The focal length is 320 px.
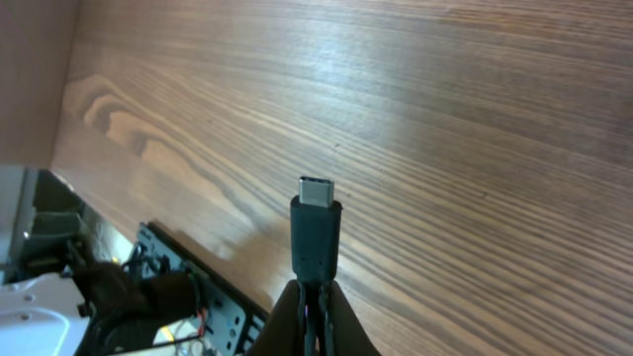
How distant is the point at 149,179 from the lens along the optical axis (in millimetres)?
510

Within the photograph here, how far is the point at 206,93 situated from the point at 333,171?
23.0 cm

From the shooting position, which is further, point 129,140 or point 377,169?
point 129,140

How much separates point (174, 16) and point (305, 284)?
20.89 inches

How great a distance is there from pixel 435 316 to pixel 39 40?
32.71 inches

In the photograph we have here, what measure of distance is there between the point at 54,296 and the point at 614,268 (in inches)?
17.18

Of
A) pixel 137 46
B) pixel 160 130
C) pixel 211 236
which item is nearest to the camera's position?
pixel 211 236

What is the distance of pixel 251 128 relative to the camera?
0.401m

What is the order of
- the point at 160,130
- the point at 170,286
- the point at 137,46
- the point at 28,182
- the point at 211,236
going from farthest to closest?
the point at 28,182
the point at 137,46
the point at 160,130
the point at 211,236
the point at 170,286

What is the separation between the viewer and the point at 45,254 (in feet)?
6.851

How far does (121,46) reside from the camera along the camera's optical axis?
56.7 cm

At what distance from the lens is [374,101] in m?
0.318

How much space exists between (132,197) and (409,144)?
0.465 metres

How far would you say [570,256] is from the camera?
0.772ft

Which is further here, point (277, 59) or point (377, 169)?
point (277, 59)

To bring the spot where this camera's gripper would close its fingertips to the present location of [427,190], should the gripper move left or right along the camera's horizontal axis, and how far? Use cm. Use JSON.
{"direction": "right", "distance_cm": 10.4}

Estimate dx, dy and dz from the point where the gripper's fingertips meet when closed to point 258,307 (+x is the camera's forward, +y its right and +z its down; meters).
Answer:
(0.292, -0.066, 0.122)

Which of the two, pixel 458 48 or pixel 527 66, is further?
pixel 458 48

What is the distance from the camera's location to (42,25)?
619 millimetres

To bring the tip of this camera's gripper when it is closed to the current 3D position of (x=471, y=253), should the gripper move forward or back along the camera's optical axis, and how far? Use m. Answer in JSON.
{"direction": "forward", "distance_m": 0.175}

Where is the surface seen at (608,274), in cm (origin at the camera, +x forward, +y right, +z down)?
(22.4, 20.8, 6.8)

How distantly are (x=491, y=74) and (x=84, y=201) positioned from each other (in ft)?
2.319

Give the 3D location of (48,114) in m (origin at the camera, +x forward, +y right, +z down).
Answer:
(0.679, -0.565, -0.135)

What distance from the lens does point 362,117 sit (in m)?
0.325

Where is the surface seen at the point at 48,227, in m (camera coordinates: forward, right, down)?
(2.072, -1.723, 0.331)

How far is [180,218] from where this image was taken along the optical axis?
0.469 meters

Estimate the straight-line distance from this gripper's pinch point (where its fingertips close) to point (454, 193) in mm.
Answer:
222
